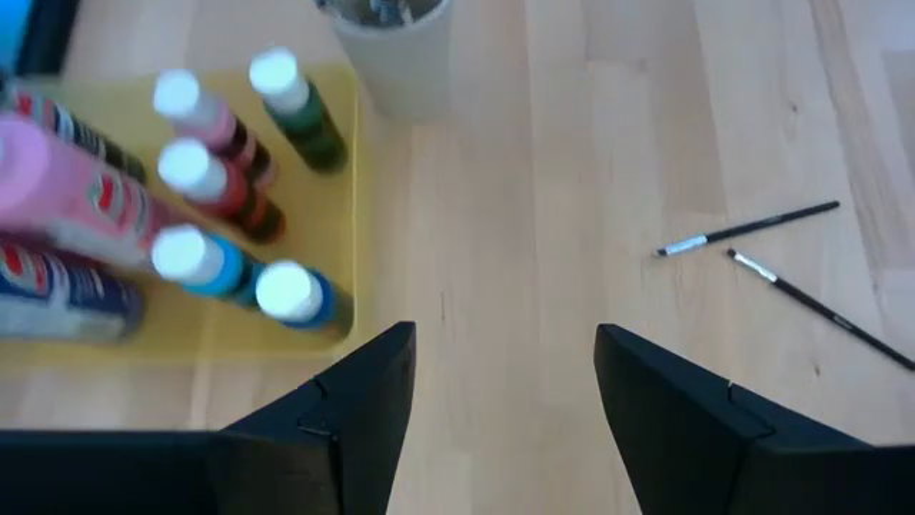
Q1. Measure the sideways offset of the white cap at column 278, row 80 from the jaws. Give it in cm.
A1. Left 11.2 centimeters.

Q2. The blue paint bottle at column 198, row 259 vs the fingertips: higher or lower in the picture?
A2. Higher.

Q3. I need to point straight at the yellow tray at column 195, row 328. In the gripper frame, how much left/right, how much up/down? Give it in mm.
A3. Left 196 millimeters / down 97 millimeters.

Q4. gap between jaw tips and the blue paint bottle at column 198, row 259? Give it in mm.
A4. Roughly 186 millimeters.

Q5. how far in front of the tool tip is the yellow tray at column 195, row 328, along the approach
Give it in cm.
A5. Roughly 18.8 centimeters.

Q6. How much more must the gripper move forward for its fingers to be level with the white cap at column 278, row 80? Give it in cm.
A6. Roughly 17.5 centimeters.

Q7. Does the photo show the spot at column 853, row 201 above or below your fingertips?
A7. Above.

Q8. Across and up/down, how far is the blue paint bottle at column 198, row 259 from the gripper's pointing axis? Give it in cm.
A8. Left 14.2 centimeters / down 2.2 centimeters.

